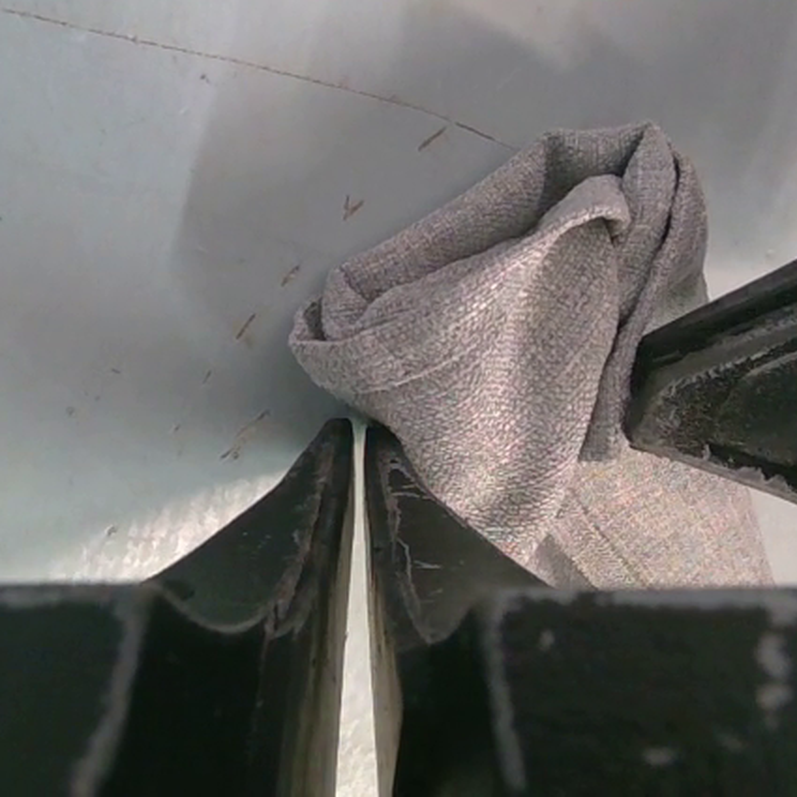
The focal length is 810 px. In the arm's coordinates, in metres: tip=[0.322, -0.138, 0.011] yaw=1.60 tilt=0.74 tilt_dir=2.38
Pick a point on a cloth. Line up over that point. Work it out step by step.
Cloth: pixel (471, 329)
Where the gripper would land: (335, 435)
Gap right in the image ≈ 0.005 m
Gap up in the image ≈ 0.030 m
Image right, in the arm's axes = (cos(yaw), sin(yaw)) = (cos(1.60), sin(1.60)) = (-0.029, 1.000)
Image up, in the arm's axes = (-sin(yaw), cos(yaw)) = (-1.000, -0.029)
Move = gap right × image right + gap up × image up = 0.005 × (-0.029, 1.000) + 0.030 × (-1.000, -0.029) = (-0.030, 0.004) m
Target = tip + move = (0.322, -0.138) + (-0.030, 0.004) = (0.292, -0.134) m
Distance to move = √((-0.030)² + 0.004²) = 0.030 m
Lined up before the move (within 0.02 m)? 0.030 ≥ 0.02, so no
